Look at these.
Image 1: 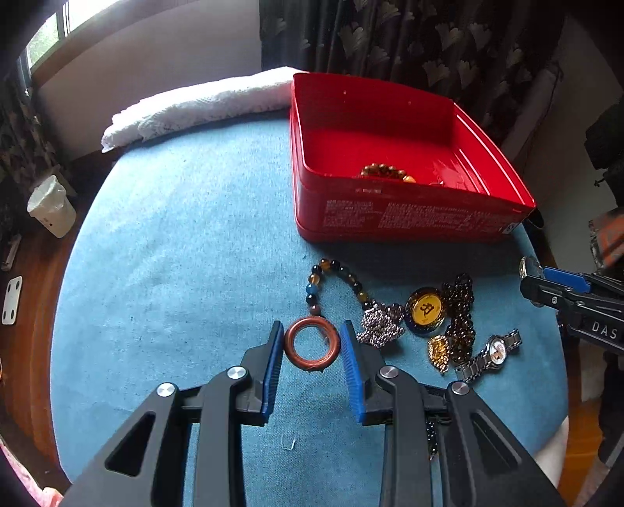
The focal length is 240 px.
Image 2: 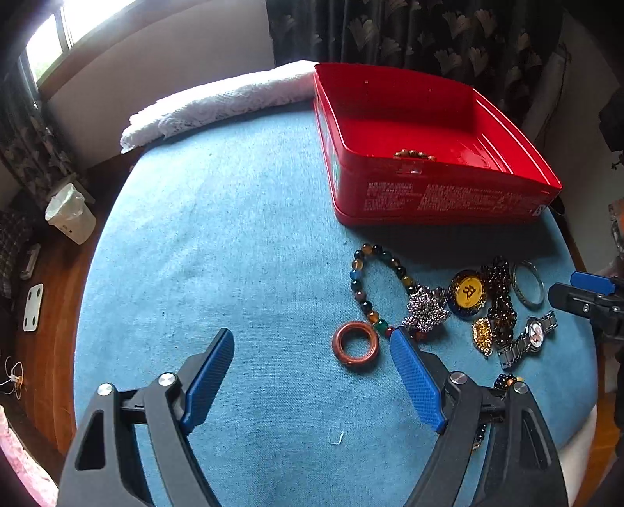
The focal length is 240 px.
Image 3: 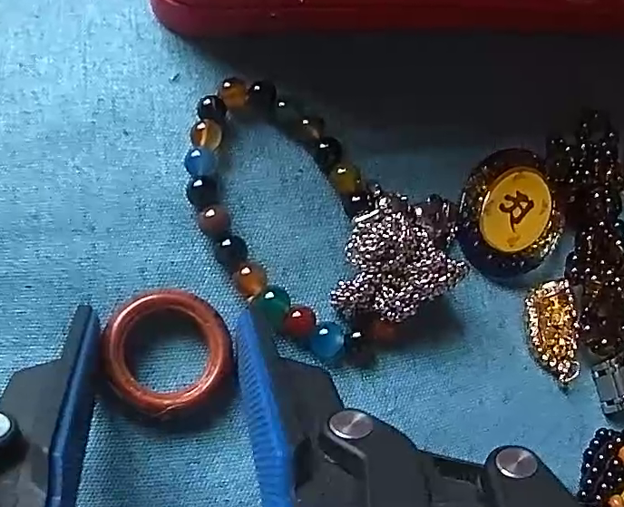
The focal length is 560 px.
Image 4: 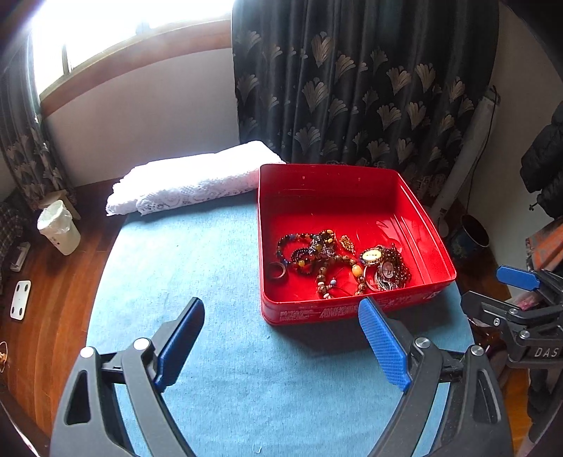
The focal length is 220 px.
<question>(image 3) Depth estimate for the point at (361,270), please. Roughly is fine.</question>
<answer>About 5 in</answer>
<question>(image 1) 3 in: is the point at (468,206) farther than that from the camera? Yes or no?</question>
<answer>Yes</answer>
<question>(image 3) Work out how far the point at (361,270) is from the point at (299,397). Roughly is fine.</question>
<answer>About 2 in</answer>
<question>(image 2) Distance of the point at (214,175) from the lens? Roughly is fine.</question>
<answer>About 9 in</answer>
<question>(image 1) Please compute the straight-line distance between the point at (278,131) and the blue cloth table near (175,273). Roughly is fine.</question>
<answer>About 8 in</answer>
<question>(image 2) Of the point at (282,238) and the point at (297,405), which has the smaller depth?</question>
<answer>The point at (297,405)</answer>
